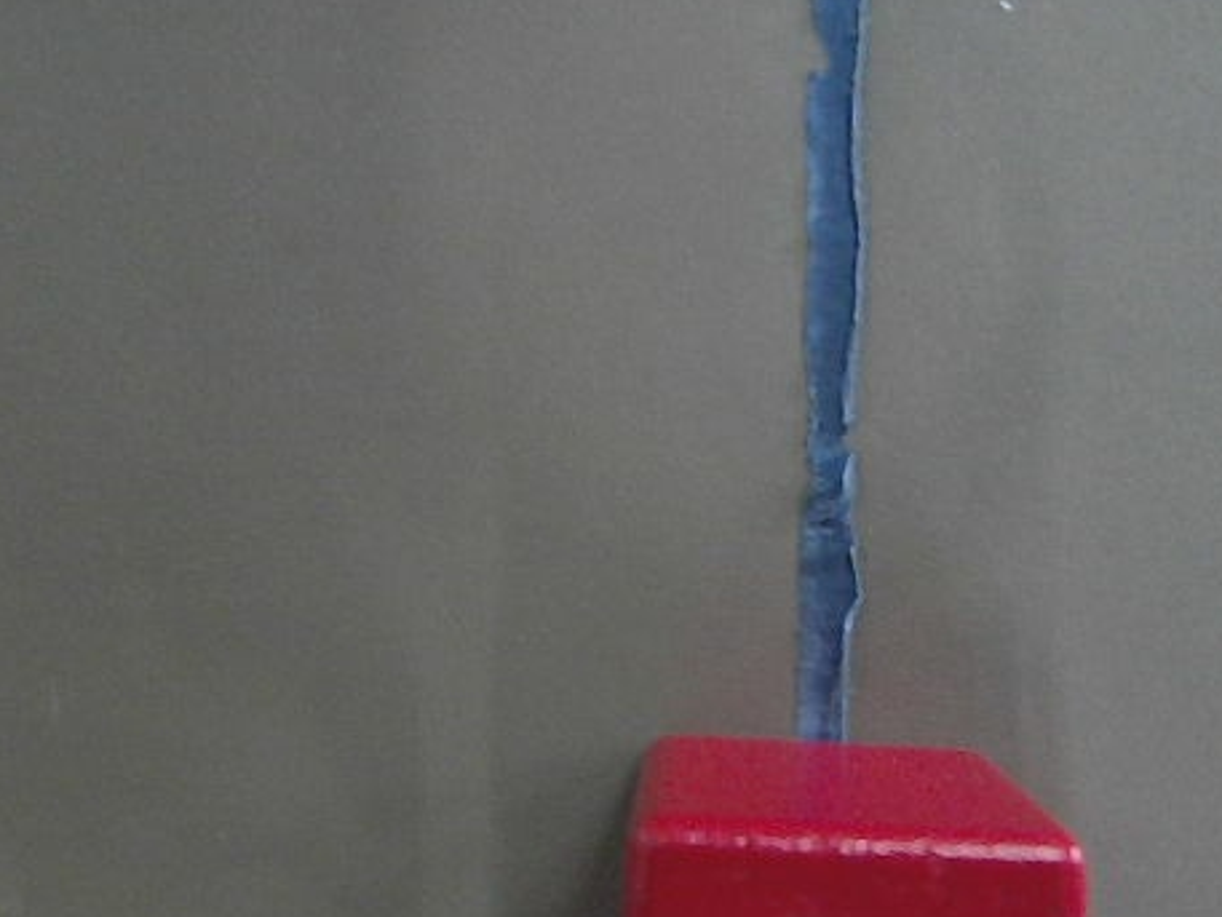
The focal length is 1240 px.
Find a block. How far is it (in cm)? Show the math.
Location: (792, 864)
Edge pixels: (629, 864), (1081, 864)
Span in pixels = 1081 - 629 = 452 px
Physical span ≈ 5.0 cm
Depth = focal length × physical span / span in pixels = 1240 × 5.0 / 452 = 13.7 cm
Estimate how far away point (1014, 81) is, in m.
0.194
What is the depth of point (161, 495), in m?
0.182
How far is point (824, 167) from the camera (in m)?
0.192
